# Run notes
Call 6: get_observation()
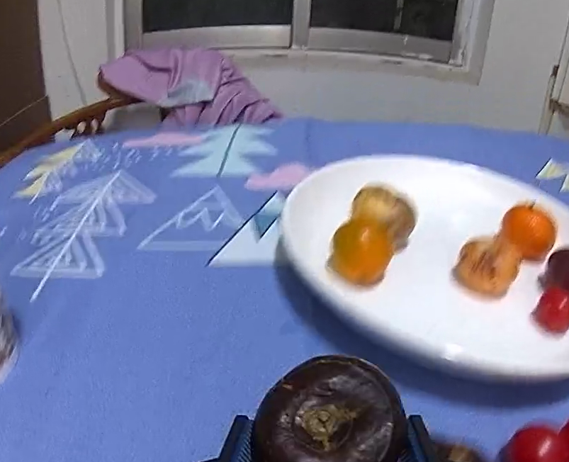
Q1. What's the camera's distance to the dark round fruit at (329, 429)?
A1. Somewhere near 10.1 cm.

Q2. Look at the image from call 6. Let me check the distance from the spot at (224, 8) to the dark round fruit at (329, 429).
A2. roughly 147.7 cm

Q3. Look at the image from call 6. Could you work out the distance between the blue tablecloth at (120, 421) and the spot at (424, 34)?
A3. Straight line: 151.9 cm.

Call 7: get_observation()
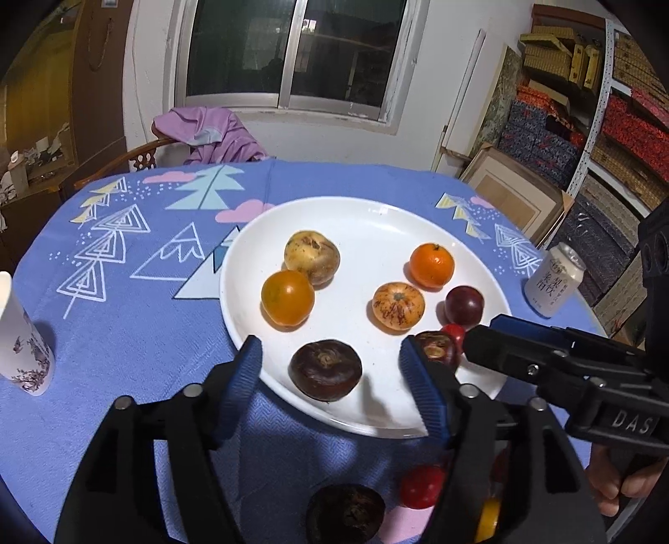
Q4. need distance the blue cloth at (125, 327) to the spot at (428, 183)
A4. Straight line: 54.5 cm.

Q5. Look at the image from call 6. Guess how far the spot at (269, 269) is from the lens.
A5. Roughly 29.5 cm from the viewpoint.

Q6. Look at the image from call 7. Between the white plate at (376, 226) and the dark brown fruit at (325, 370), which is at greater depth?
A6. The white plate is further.

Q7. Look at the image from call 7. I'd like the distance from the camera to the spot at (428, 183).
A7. About 48.1 cm.

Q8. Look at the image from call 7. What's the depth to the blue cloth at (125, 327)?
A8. Close to 16.0 cm.

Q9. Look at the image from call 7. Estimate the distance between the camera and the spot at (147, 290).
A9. Approximately 19.1 cm.

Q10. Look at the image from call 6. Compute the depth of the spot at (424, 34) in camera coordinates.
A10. I'd estimate 136.2 cm.

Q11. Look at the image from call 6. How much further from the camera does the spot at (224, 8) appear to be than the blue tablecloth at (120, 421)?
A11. It's 113.1 cm farther away.

